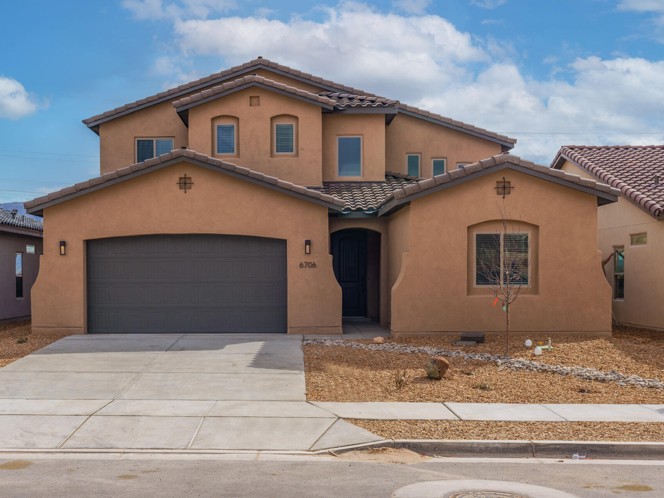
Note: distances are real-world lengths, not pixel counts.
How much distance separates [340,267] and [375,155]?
3580 millimetres

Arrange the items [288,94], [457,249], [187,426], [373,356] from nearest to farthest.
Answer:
[187,426], [373,356], [457,249], [288,94]

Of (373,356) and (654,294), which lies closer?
(373,356)

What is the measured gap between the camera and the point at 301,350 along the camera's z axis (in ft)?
41.5

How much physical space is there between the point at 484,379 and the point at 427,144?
11.5 meters

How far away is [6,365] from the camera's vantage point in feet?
36.2

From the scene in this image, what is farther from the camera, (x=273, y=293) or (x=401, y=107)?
(x=401, y=107)

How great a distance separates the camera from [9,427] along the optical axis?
24.7 ft

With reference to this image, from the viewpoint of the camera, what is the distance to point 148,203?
14.6 metres

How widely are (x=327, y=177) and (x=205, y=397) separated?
1041cm

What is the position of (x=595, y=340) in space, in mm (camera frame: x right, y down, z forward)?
(5968, 2067, 13708)

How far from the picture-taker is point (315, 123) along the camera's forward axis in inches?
690

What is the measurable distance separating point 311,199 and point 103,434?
8516 millimetres

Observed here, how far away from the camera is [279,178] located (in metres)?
17.4

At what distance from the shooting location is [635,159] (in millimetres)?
20127

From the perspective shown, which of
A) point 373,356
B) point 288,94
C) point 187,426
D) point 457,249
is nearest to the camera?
point 187,426

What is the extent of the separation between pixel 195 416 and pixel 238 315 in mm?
6923

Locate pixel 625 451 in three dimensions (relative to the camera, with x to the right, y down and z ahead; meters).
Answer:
(3.42, 2.36, 7.08)

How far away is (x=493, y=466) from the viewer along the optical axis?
6.57m

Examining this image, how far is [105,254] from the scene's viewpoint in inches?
584

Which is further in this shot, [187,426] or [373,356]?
[373,356]

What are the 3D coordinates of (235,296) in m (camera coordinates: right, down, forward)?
(-2.43, 1.18, 14.91)

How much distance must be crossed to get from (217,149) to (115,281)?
16.7 feet
